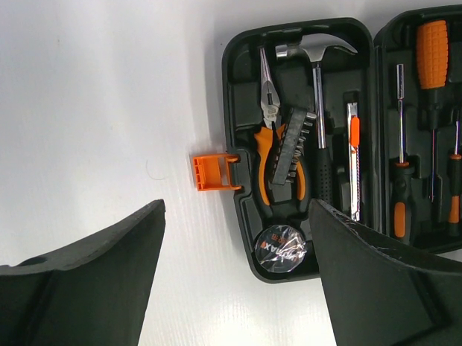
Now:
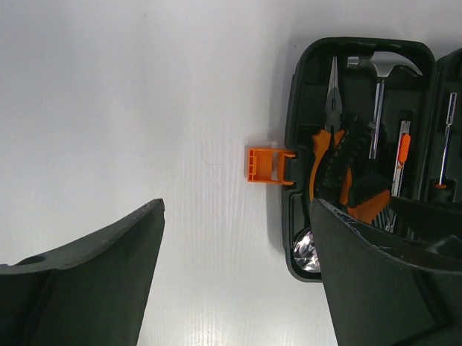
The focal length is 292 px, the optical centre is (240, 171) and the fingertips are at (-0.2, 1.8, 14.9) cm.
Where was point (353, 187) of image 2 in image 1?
[306, 181]
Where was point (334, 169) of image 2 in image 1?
[283, 165]
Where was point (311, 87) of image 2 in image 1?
[240, 85]
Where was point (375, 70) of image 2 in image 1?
[307, 55]
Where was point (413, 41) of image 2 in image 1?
[343, 17]
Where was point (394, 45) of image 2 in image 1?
[321, 25]
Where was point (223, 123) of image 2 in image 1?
[162, 135]
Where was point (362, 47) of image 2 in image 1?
[287, 34]
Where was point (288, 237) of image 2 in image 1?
[247, 241]
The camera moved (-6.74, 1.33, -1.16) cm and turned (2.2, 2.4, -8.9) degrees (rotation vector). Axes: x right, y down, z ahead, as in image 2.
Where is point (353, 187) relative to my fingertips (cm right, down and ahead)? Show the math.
Same point in image 1: (306, 181)
Lens distortion: small
Without the rotation = (306, 181) rotated by (-2.2, -2.4, 8.9) degrees = (290, 201)
Parallax in x = 290 - 353 = -63 px
Pixels from centre = 290 - 240 = 50 px
Depth = (focal length * move right - pixels from centre * move ahead) / parallax = (292 * (-6.74) - 50 * (-1.16)) / (-63) = (-1968.08 - (-58)) / (-63) = -1910.08 / (-63) = 30.3 cm
Right of the camera = (x - centre x) * depth / focal length = (353 - 240) * 30.3 / 292 = 11.7 cm
Down from the camera = (y - centre y) * depth / focal length = (187 - 171) * 30.3 / 292 = 1.7 cm
Offset = (right, down, depth) - fingertips = (11.7, 1.7, 30.3) - (-0.2, 1.8, 14.9) = (11.9, -0.1, 15.4) cm
Between the fingers? no
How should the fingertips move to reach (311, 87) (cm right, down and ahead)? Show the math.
Same point in image 1: (240, 85)
Lens distortion: small
Without the rotation = (240, 85) rotated by (-2.2, -2.4, 8.9) degrees = (240, 97)
Parallax in x = 240 - 311 = -71 px
Pixels from centre = 240 - 240 = 0 px
Depth = (focal length * move right - pixels from centre * move ahead) / parallax = (292 * (-6.74) - 0 * (-1.16)) / (-71) = (-1968.08 - 0) / (-71) = -1968.08 / (-71) = 27.7 cm
Right of the camera = (x - centre x) * depth / focal length = (311 - 240) * 27.7 / 292 = 6.7 cm
Down from the camera = (y - centre y) * depth / focal length = (87 - 171) * 27.7 / 292 = -8.0 cm
Offset = (right, down, depth) - fingertips = (6.7, -8.0, 27.7) - (-0.2, 1.8, 14.9) = (6.9, -9.8, 12.8) cm
Between the fingers? no
